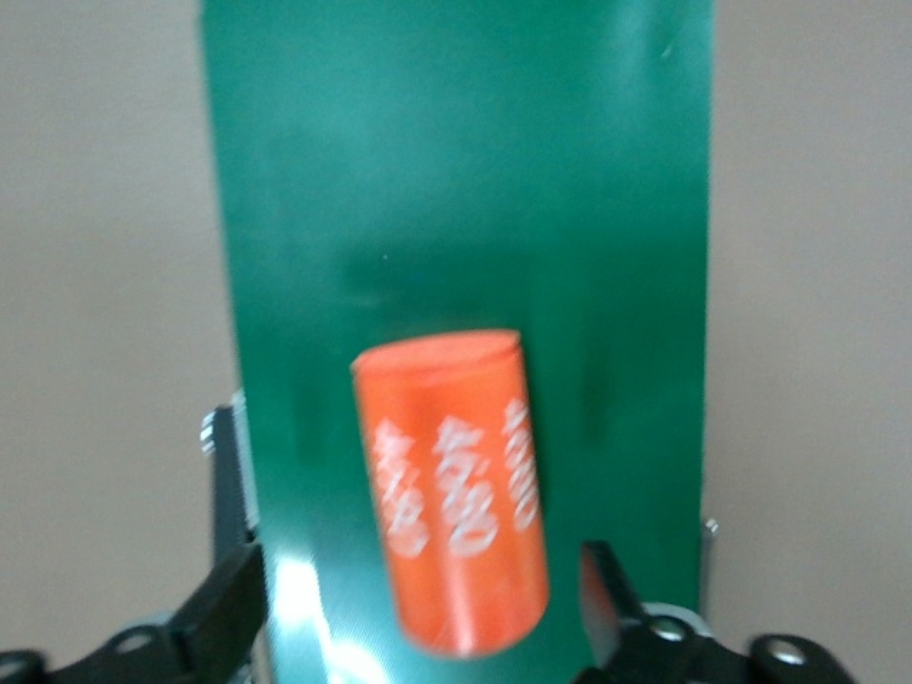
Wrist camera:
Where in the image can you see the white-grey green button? White-grey green button not found
